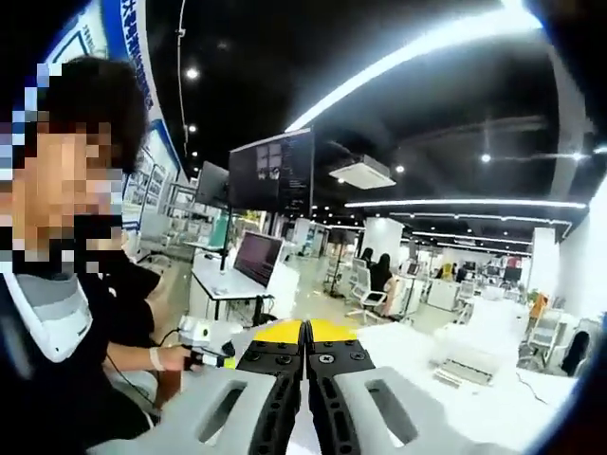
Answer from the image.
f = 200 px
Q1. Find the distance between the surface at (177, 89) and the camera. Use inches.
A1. 77 inches

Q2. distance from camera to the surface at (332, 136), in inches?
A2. 116 inches

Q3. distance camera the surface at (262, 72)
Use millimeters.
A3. 1804 millimeters

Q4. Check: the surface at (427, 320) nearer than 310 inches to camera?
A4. yep

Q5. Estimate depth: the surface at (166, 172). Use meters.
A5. 3.54 meters

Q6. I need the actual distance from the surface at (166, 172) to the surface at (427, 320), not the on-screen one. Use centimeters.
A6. 650 centimeters

